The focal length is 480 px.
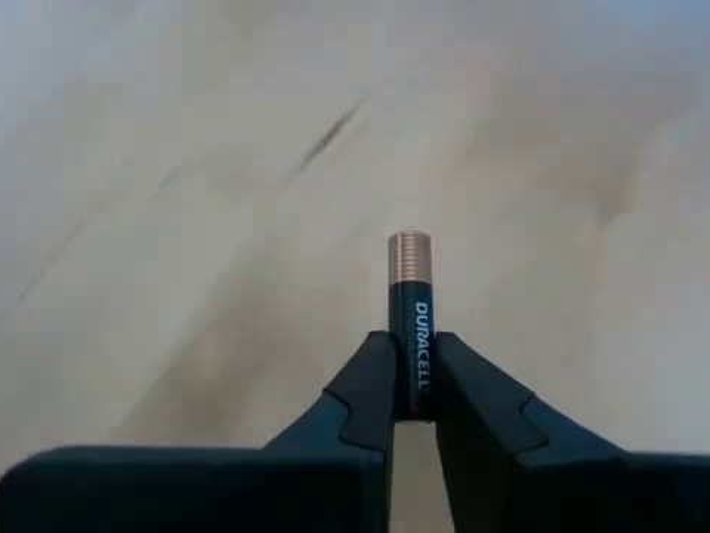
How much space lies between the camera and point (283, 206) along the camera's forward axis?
144 millimetres

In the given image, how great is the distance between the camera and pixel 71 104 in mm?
162

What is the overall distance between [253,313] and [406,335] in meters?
0.050

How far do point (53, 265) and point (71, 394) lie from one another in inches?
1.54

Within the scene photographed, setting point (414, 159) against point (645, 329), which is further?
point (414, 159)

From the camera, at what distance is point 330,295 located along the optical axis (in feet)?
0.434

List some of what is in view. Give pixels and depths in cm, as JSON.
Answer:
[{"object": "table", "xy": [141, 178], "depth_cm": 14.9}, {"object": "battery", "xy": [410, 319], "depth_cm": 10.0}]

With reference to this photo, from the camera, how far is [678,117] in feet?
0.506

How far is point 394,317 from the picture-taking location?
0.339ft

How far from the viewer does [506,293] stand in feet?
0.432

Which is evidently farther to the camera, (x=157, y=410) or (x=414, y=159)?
(x=414, y=159)

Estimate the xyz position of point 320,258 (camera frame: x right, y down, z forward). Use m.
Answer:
(-0.010, -0.002, 0.137)

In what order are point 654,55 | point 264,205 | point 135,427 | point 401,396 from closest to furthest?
point 401,396 < point 135,427 < point 264,205 < point 654,55

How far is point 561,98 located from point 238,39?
114mm

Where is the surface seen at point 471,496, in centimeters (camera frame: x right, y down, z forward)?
(1.7, 3.3, 6.9)

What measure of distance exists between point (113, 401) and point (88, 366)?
1.3 centimetres

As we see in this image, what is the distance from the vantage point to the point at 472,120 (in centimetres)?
15.5

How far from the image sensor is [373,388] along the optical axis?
0.248 feet
